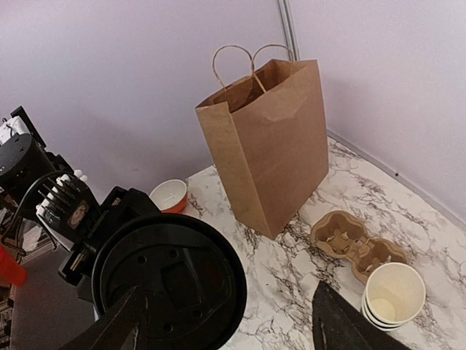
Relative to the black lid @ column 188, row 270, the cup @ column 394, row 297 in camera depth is farther.
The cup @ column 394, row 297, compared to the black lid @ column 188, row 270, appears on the right side in the image.
